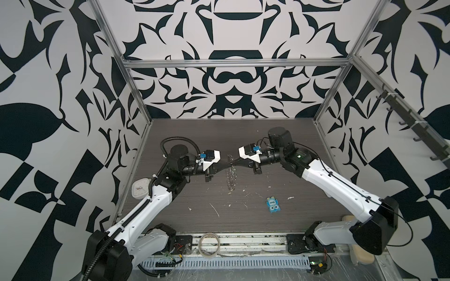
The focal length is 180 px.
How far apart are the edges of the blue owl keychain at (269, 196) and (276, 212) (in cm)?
7.5
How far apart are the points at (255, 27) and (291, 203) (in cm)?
85.6
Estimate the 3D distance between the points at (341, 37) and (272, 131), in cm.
69.3
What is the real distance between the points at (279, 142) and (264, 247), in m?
0.48
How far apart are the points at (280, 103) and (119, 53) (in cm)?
96.9
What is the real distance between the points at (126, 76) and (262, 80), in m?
0.77
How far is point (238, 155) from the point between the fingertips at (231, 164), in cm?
10.5
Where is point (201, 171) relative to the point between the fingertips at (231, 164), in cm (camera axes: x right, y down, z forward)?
-10.9, 2.2, -2.8
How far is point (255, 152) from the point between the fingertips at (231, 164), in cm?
13.5
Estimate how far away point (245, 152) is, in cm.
55.1
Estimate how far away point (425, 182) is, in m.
0.60
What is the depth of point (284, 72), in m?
1.01
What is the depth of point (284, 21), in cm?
81.5
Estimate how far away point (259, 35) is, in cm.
85.9
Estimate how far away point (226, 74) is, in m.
1.02
